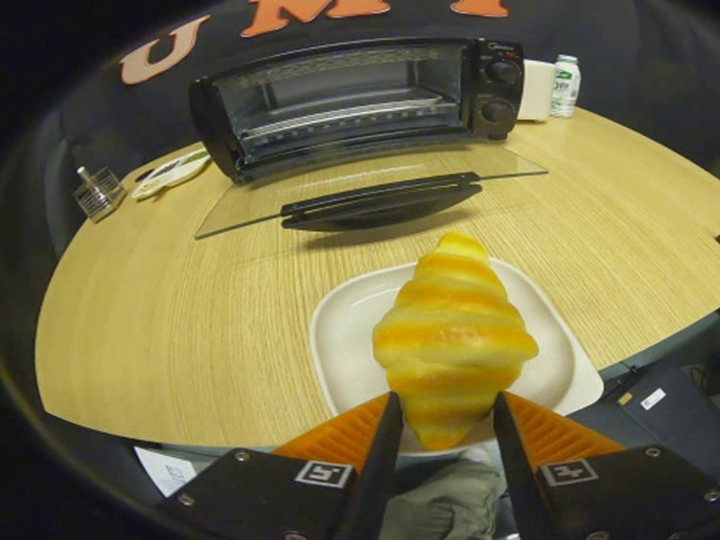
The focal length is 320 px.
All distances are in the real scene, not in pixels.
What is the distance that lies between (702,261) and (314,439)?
1.297ft

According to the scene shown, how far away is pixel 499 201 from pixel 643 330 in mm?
195

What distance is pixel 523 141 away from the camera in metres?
0.363

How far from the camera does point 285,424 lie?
0.618ft

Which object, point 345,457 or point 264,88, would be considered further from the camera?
point 264,88

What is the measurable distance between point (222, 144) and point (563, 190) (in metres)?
0.387

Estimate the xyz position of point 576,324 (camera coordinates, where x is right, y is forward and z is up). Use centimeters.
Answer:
(15.4, 19.1, -4.4)

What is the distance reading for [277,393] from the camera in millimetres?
205

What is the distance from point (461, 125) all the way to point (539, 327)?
300 mm

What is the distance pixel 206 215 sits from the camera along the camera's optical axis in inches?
14.57

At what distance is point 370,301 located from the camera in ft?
0.767

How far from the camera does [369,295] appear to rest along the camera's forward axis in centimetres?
23.6

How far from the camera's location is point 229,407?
0.203 metres

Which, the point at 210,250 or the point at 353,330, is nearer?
the point at 353,330

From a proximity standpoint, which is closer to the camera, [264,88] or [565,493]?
[565,493]

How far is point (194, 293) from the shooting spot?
0.287 metres

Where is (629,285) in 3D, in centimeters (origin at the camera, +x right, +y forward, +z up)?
(22.1, 20.0, -1.2)

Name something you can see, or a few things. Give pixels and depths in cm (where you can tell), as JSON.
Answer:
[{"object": "small bottle", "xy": [564, 86], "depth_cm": 42.0}, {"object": "toaster oven", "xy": [358, 104]}, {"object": "glass holder", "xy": [99, 192]}, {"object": "white plate", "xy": [342, 335], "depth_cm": 22.0}, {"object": "croissant", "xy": [451, 341]}, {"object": "round wooden table", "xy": [183, 317], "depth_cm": 27.1}]
